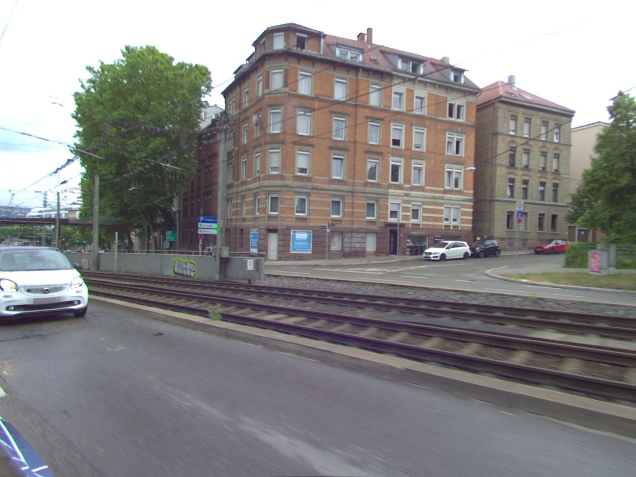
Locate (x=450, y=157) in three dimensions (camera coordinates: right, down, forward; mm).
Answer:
(13142, -7797, 39064)

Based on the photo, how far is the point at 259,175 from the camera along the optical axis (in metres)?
34.3

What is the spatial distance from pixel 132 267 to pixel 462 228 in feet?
98.8

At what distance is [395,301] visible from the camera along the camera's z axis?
11.2 meters

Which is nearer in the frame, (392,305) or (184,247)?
(392,305)

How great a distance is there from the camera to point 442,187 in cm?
3881

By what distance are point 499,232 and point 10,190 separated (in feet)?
144

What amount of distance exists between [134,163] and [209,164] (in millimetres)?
11389

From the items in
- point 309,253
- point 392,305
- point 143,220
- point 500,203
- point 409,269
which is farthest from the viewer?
point 143,220

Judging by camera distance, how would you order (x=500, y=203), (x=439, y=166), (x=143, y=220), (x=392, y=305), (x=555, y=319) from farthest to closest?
(x=143, y=220), (x=500, y=203), (x=439, y=166), (x=392, y=305), (x=555, y=319)

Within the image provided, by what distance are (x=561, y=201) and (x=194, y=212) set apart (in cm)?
4527

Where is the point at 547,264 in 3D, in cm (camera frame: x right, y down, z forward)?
(1592, 179, 2737)

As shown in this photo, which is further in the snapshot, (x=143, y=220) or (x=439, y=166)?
(x=143, y=220)

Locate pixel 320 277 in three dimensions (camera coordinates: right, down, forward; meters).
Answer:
(0.13, 1.86, 19.59)

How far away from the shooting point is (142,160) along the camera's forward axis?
37.5 metres

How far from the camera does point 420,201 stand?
37709 mm

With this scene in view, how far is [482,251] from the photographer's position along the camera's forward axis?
3479cm

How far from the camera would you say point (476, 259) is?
3440 cm

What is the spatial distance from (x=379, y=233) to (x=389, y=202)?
2.98m

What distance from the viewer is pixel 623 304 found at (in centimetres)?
1120

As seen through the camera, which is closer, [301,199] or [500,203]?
[301,199]

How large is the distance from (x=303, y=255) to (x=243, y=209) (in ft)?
28.7

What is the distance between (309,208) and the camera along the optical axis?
33894 millimetres
